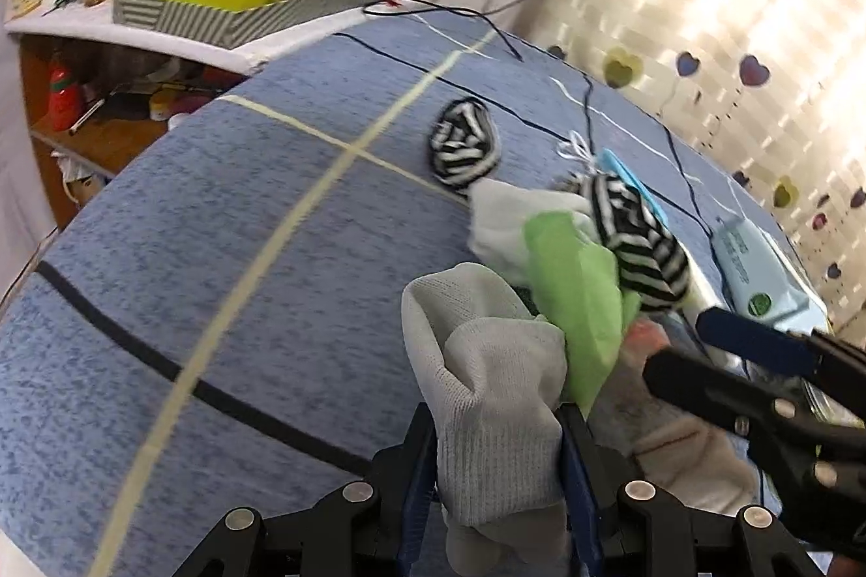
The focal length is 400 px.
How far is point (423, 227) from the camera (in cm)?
20.5
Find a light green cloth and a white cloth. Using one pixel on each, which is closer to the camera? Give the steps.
Light green cloth: pixel (574, 277), depth ≈ 12.7 cm
White cloth: pixel (501, 209), depth ≈ 18.6 cm
Depths: 12.7 < 18.6
Closer to the camera: light green cloth
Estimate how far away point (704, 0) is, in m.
0.429
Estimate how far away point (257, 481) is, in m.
0.108
